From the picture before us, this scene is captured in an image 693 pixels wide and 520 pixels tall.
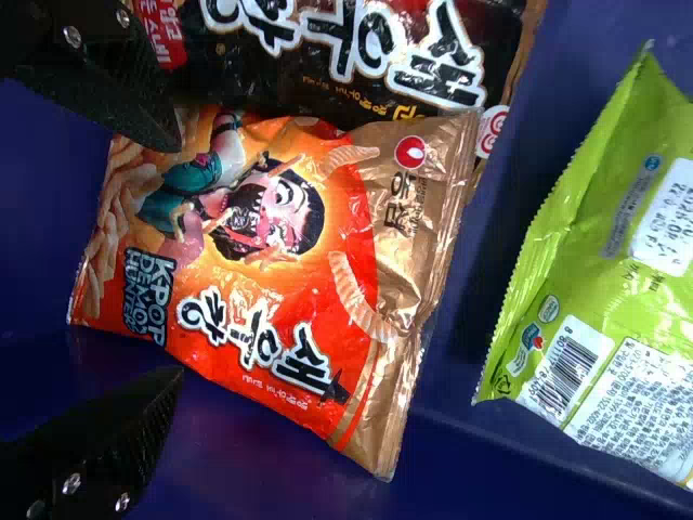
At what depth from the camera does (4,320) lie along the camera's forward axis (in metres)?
0.231

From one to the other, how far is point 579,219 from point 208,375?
7.80 inches

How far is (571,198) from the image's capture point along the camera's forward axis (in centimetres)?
18.4

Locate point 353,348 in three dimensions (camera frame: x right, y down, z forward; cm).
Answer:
(0.1, 4.2, 19.7)

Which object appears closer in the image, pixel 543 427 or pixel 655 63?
pixel 655 63

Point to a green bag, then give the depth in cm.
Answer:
(606, 293), 17.1 cm

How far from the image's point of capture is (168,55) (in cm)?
20.5

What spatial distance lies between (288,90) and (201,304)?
0.385 ft

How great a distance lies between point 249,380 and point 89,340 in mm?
109

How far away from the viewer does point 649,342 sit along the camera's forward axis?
16.5 centimetres

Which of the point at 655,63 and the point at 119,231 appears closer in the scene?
the point at 655,63

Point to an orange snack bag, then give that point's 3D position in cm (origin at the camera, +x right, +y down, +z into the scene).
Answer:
[270, 272], at (-3.9, 0.7, 20.4)

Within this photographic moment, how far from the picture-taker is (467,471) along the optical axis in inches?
8.57

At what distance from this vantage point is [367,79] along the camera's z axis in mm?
197

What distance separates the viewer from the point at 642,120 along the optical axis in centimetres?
16.6

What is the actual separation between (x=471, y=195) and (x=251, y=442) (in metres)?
0.167

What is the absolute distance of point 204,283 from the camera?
217mm

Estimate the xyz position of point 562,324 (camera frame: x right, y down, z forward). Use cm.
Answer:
(9.2, 2.9, 18.5)

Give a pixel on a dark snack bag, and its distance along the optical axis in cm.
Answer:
(357, 55), 19.2 cm
